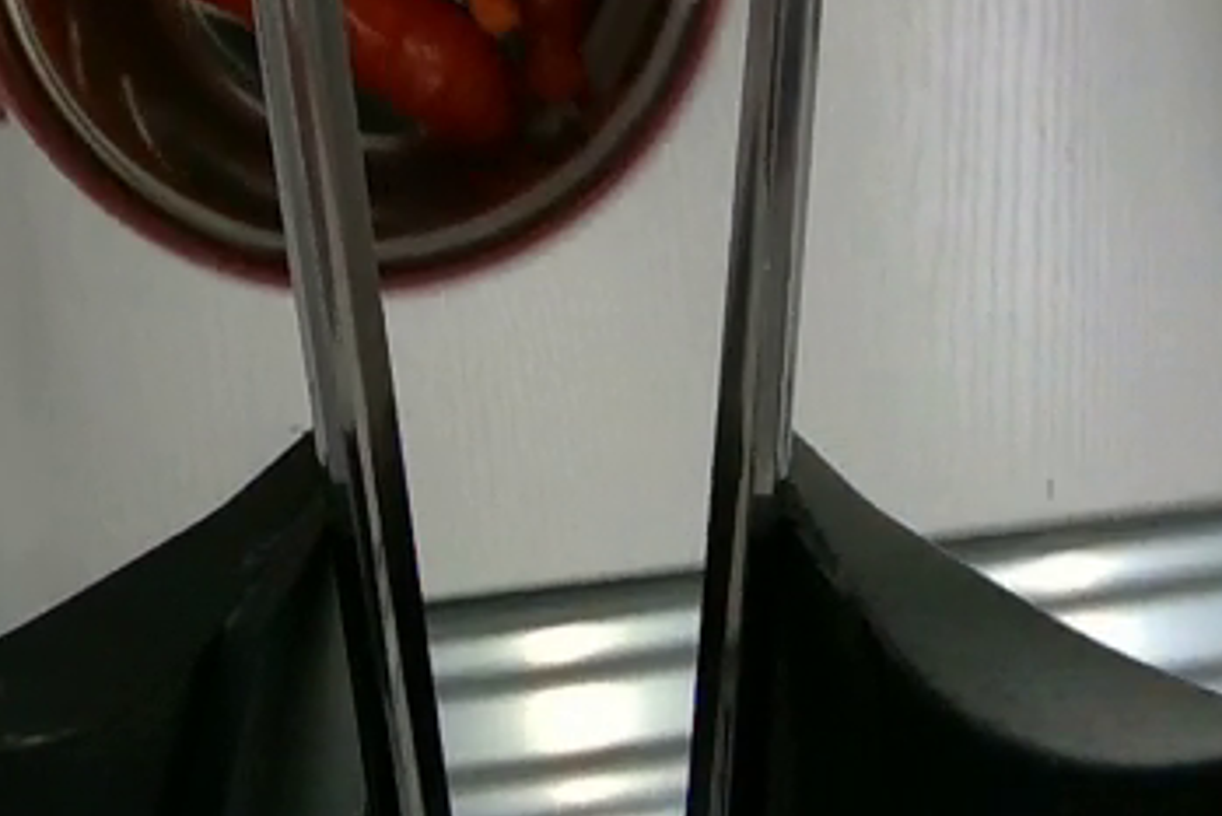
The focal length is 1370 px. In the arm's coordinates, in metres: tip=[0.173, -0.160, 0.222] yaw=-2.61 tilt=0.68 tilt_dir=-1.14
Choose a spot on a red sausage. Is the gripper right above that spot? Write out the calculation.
Red sausage: pixel (421, 54)
Where the gripper would land: (514, 234)
Error right in the picture ≈ -0.019 m
Error up in the picture ≈ 0.032 m
Picture right, in the arm's axes = (cos(yaw), sin(yaw)) = (cos(-2.61), sin(-2.61)) = (-0.862, -0.507)
Picture up, in the arm's axes = (-sin(yaw), cos(yaw)) = (0.507, -0.862)
Move = error right · picture right + error up · picture up = -0.019 · (-0.862, -0.507) + 0.032 · (0.507, -0.862) = (0.033, -0.018) m
New position = tip + move = (0.173, -0.160) + (0.033, -0.018) = (0.206, -0.178) m
Distance to move = √(0.033² + (-0.018)²) = 0.038 m
Lined up (within 0.02 m)? 0.038 ≥ 0.02, so no
